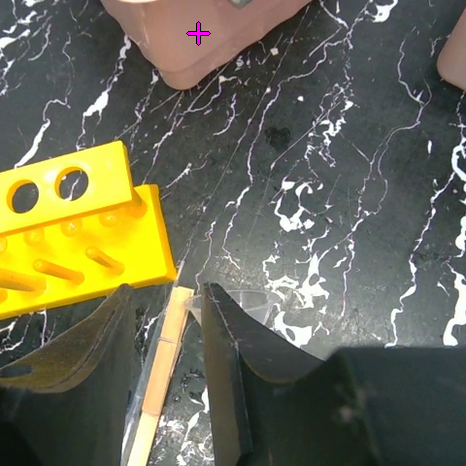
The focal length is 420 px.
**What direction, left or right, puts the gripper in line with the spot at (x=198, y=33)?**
right

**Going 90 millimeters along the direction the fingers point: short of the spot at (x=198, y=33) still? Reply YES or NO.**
YES

